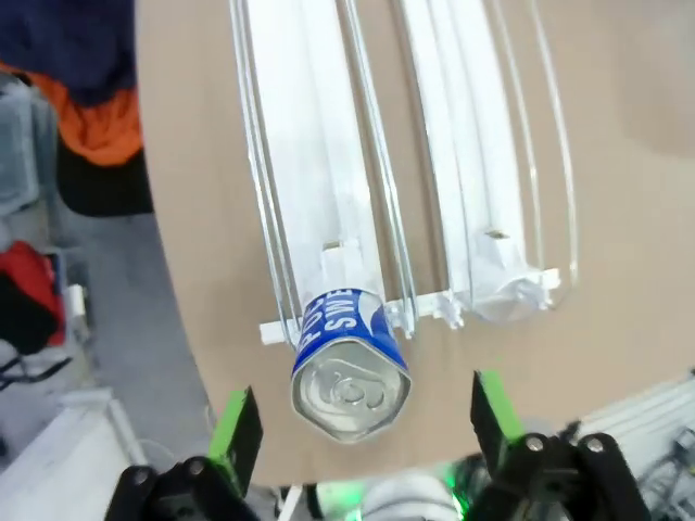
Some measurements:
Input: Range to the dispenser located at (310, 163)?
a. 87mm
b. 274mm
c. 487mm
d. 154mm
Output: b. 274mm
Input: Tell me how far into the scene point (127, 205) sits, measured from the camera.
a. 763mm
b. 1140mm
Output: a. 763mm
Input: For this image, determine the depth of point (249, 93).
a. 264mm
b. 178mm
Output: a. 264mm
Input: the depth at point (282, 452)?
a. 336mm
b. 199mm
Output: a. 336mm
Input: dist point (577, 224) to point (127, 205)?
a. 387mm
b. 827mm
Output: b. 827mm
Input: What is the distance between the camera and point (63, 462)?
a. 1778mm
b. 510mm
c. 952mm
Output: c. 952mm
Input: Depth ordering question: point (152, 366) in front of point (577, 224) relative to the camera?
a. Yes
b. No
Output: b. No
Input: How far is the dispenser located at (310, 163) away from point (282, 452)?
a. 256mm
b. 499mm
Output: a. 256mm
